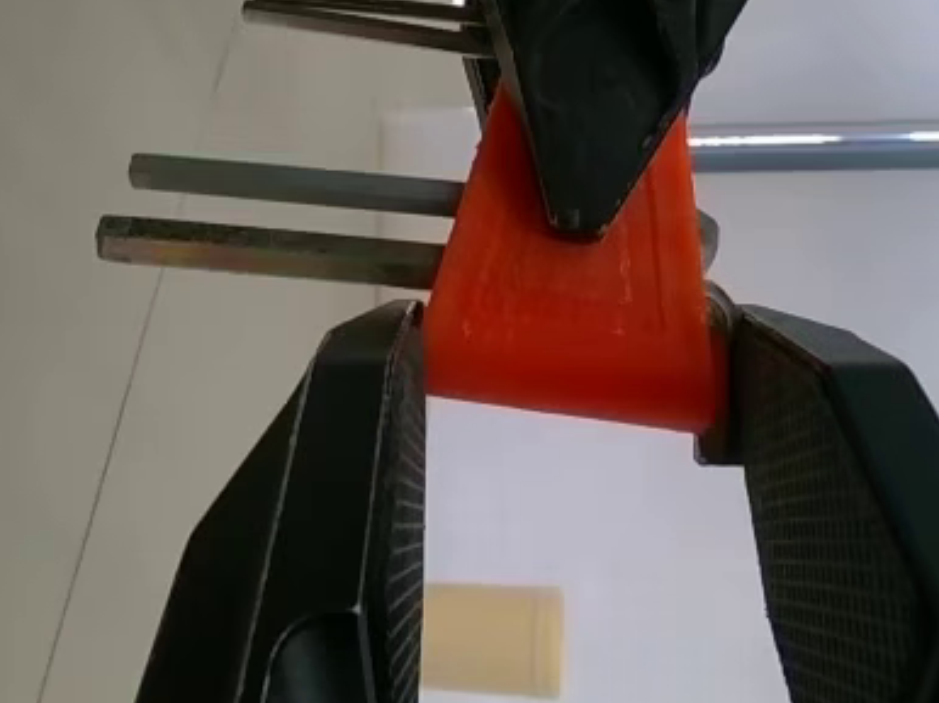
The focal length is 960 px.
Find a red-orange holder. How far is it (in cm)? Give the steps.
Location: (577, 324)
Endpoints: (452, 239), (704, 280)
Apparent size = √((704 − 452)² + (280 − 239)²) = 255 px
True size ≈ 2.7 cm
Depth = focal length × true size / apparent size = 960 × 2.7 / 255 = 10.2 cm
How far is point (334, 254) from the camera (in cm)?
11.2
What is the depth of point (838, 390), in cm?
7.4
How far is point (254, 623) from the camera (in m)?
0.060
